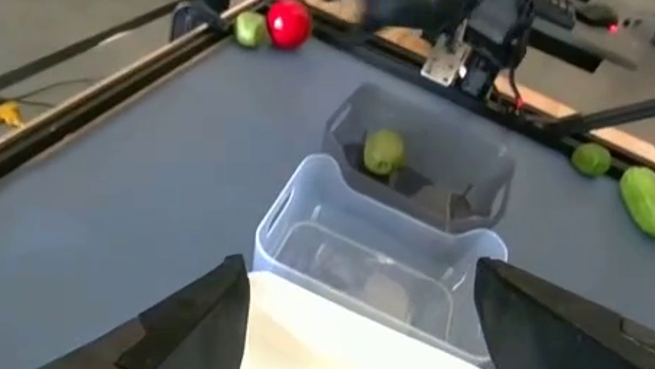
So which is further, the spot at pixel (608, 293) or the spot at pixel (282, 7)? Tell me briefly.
Looks like the spot at pixel (282, 7).

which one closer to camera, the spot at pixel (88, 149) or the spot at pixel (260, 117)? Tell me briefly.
The spot at pixel (88, 149) is closest.

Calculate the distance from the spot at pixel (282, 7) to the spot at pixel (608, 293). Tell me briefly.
Roughly 0.57 metres in a straight line.

